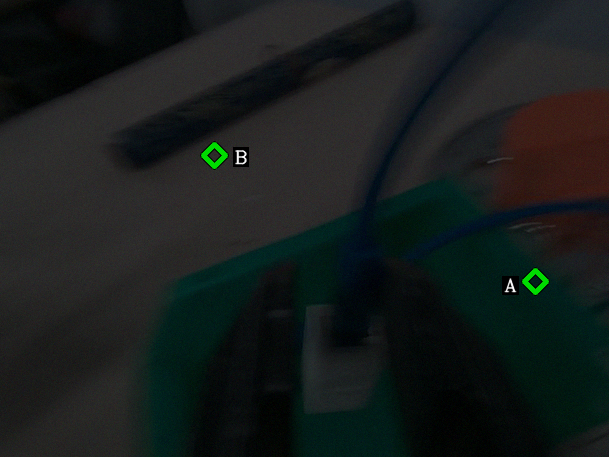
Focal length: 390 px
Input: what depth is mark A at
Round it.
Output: 14 cm
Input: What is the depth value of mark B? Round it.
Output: 38 cm
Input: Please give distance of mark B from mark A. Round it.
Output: 31 cm
